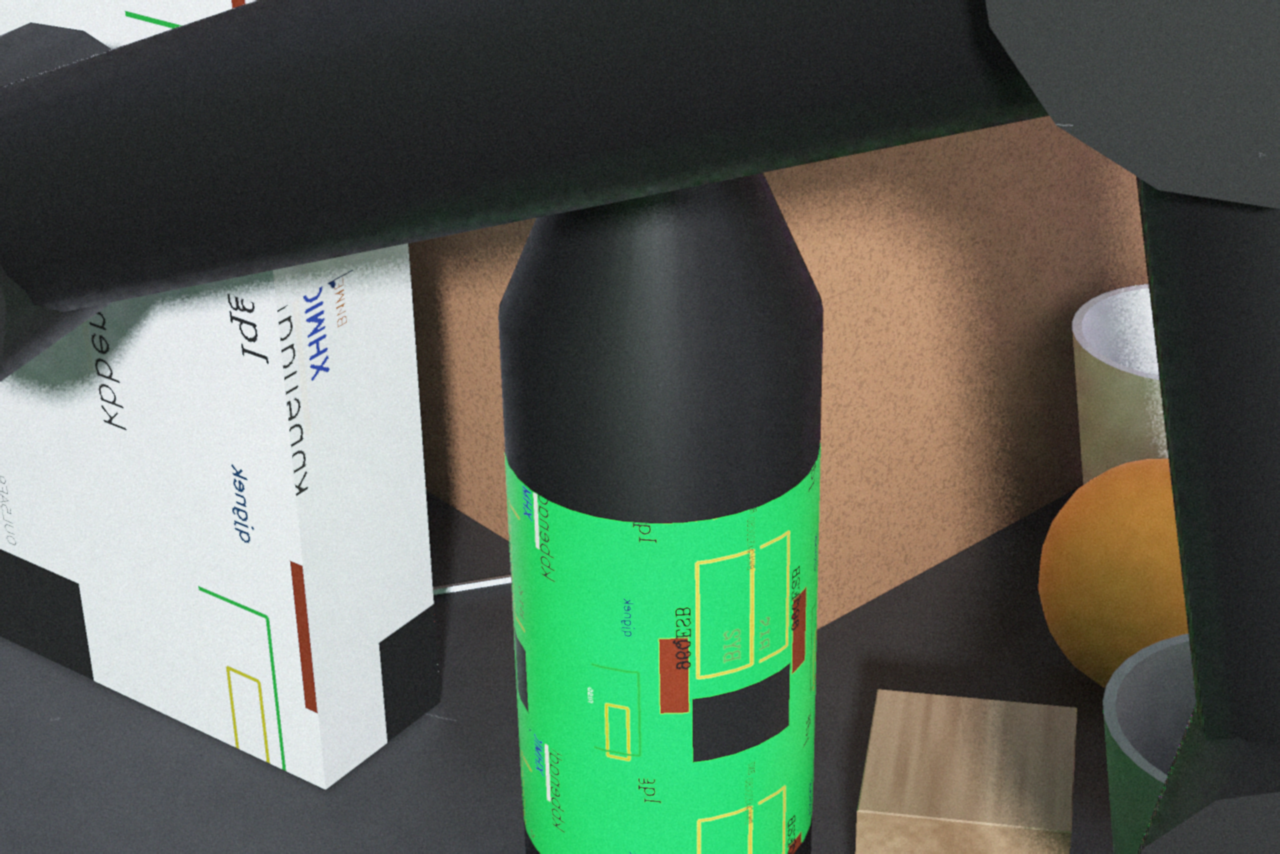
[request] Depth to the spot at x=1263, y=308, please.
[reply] approx. 31.5 centimeters
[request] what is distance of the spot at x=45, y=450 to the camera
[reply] approx. 71.3 centimeters
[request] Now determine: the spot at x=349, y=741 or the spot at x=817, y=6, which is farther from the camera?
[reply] the spot at x=349, y=741
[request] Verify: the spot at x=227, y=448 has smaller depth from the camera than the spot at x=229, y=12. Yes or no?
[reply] no
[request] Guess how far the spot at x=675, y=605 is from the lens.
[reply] approx. 55.2 centimeters
